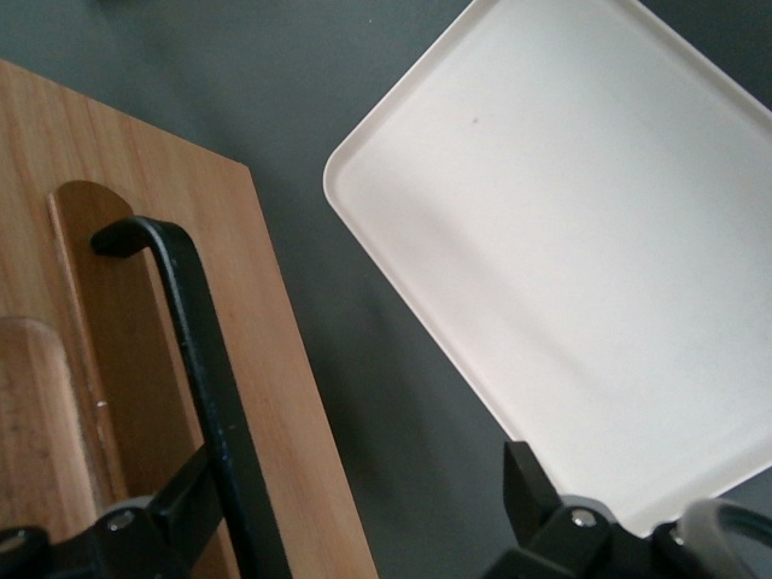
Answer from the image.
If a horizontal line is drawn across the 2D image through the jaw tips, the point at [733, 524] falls below it.
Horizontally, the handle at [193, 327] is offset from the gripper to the left.
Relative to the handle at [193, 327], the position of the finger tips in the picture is lower.
